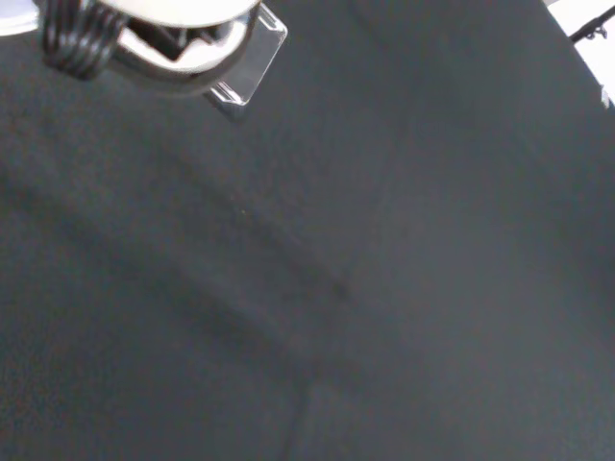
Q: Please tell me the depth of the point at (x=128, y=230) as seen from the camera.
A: about 33.3 centimetres
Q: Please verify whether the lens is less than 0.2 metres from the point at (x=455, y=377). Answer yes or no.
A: no
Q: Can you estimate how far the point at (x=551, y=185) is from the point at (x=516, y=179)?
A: about 8.3 centimetres
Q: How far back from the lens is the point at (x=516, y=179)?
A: about 67.1 centimetres
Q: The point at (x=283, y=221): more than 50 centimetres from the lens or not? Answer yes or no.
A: no
